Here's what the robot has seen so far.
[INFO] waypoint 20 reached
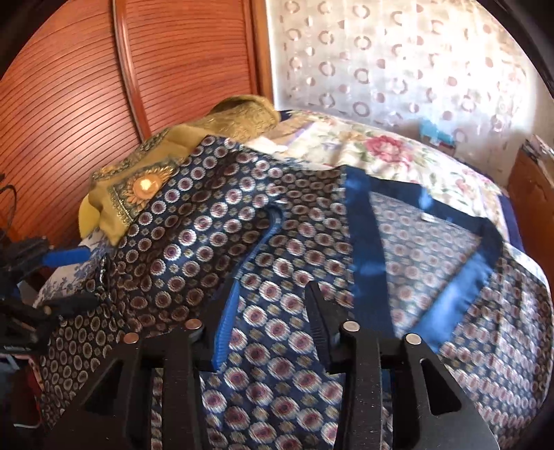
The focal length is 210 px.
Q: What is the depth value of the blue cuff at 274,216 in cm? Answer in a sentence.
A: From where the picture was taken, the blue cuff at 274,216 is about 20.4 centimetres away.
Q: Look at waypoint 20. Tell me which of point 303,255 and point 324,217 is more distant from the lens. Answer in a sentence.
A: Of point 303,255 and point 324,217, the more distant from the viewpoint is point 324,217.
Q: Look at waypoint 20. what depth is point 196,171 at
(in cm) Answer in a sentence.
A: The camera depth at point 196,171 is 22.2 centimetres.
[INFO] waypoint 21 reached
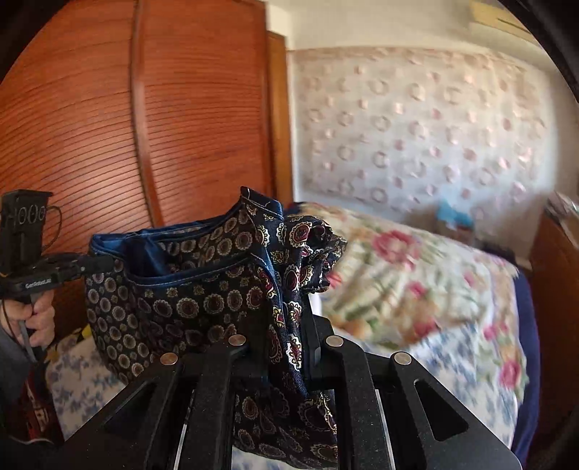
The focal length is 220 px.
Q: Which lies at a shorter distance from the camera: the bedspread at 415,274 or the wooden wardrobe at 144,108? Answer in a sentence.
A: Of the bedspread at 415,274 and the wooden wardrobe at 144,108, the shallower in depth is the wooden wardrobe.
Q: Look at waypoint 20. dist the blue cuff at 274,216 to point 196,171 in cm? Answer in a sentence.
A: Measured point to point, the blue cuff at 274,216 and point 196,171 are 10.2 centimetres apart.
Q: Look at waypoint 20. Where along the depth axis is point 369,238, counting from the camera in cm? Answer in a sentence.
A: Relative to the camera, point 369,238 sits at a depth of 18.4 centimetres.
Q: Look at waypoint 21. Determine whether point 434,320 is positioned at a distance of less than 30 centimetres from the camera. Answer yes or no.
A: no
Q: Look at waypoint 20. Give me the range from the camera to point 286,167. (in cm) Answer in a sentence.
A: The camera depth at point 286,167 is 26.5 centimetres.
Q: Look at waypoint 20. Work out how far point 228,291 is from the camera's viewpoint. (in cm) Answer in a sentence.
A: The distance from the camera to point 228,291 comes out to 9.8 centimetres.
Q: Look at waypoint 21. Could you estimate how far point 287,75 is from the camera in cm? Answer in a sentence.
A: The picture puts point 287,75 at a depth of 173.0 centimetres.
